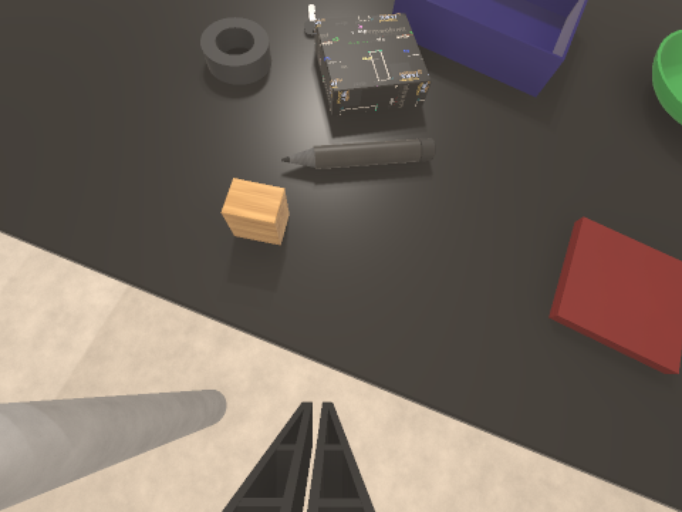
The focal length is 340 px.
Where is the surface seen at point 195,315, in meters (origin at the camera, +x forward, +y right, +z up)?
(1.010, -0.422, -0.172)

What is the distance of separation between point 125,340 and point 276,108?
943mm

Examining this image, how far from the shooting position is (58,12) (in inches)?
12.48

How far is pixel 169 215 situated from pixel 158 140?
6.9cm

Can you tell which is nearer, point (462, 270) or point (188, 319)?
point (462, 270)

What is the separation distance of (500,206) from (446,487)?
35.68 inches

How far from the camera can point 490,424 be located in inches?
8.63

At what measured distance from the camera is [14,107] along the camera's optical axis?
11.00 inches

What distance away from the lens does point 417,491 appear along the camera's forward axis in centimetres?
88.8

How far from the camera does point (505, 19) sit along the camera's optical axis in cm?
34.9

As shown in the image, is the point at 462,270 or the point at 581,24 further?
the point at 581,24

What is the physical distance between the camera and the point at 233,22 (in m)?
0.30

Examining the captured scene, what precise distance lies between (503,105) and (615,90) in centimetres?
12.1

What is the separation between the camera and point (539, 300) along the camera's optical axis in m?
0.25

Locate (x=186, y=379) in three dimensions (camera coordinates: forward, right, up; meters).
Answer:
(0.950, -0.420, -0.336)

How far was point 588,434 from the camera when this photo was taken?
22.0 centimetres

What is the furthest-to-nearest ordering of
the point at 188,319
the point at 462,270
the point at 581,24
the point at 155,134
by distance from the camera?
the point at 188,319
the point at 581,24
the point at 155,134
the point at 462,270
